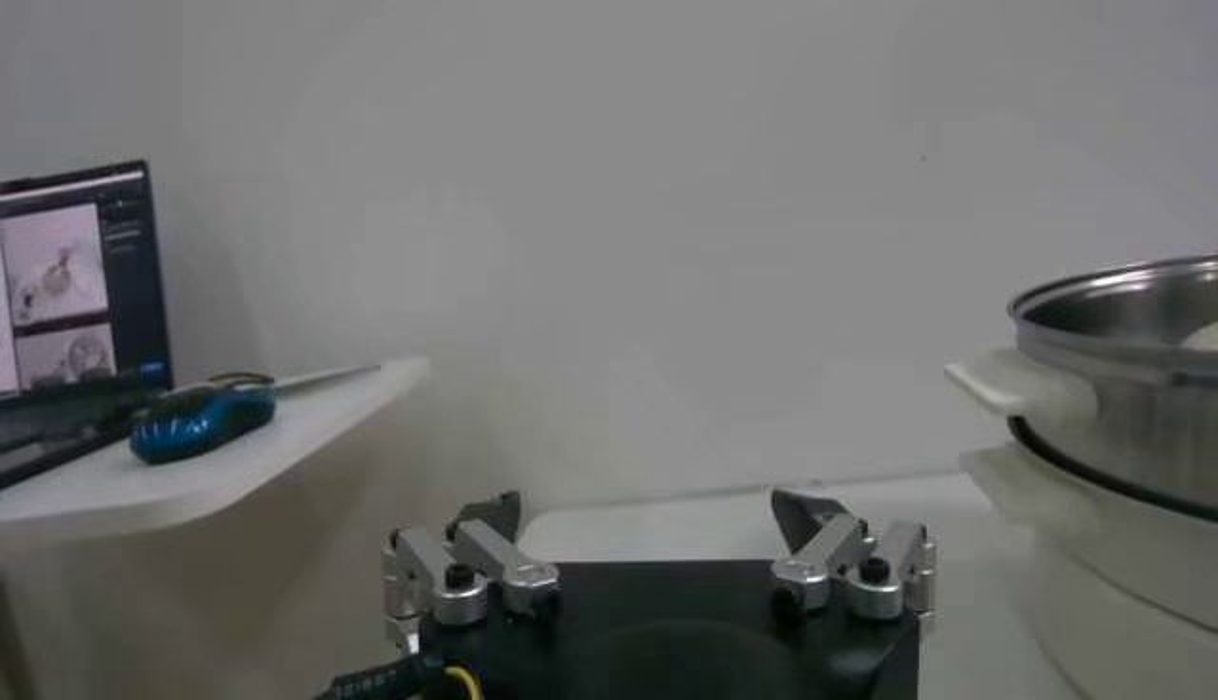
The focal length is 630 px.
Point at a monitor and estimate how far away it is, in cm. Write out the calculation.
Pixel: (77, 267)
Edge pixels: (78, 172), (85, 379)
Apparent size = √((85 − 78)² + (379 − 172)²) = 207 px
Actual size ≈ 21.5 cm
Distance from the camera = focal length × actual size ÷ apparent size = 630 × 21.5 ÷ 207 = 65.4 cm
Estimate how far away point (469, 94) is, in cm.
65.6
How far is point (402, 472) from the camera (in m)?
0.754
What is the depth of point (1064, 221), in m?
0.595
